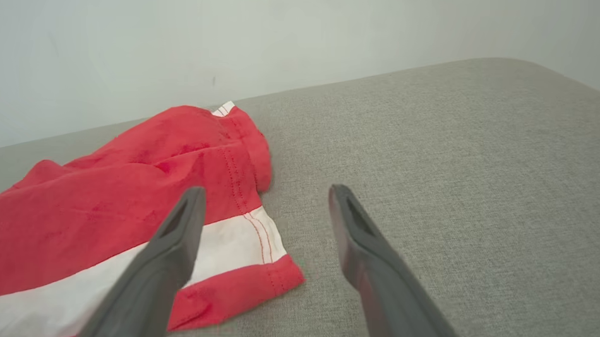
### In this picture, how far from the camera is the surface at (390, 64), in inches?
approx. 24.0 inches

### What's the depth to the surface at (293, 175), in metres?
approx. 0.263 metres

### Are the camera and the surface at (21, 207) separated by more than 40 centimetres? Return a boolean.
false

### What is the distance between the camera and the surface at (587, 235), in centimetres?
approx. 18.6 centimetres

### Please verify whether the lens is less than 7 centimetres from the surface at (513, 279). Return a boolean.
false

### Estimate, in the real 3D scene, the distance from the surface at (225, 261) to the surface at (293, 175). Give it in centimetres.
approx. 10.1 centimetres

